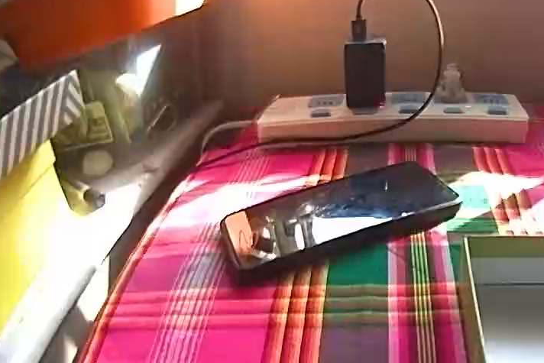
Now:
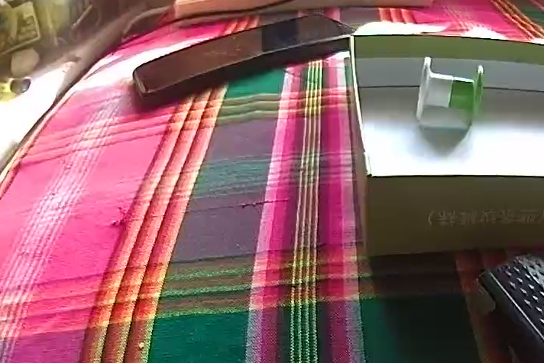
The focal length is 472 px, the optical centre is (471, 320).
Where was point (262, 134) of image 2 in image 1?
[375, 347]
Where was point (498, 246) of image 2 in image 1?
out of view
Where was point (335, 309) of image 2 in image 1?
out of view
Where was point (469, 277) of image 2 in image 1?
out of view
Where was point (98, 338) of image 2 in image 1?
out of view
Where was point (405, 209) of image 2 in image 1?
out of view
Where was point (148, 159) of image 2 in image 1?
out of view
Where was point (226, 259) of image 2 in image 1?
out of view
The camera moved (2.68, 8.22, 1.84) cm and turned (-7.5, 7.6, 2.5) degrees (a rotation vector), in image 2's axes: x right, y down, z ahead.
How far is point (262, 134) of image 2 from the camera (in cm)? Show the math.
In image 1: (375, 347)
Lens distortion: too large to triangulate
Depth by eye ≈ 21.3 cm
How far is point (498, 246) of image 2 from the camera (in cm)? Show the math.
In image 1: out of view, so can't triangulate
Depth by eye ≈ 17.9 cm
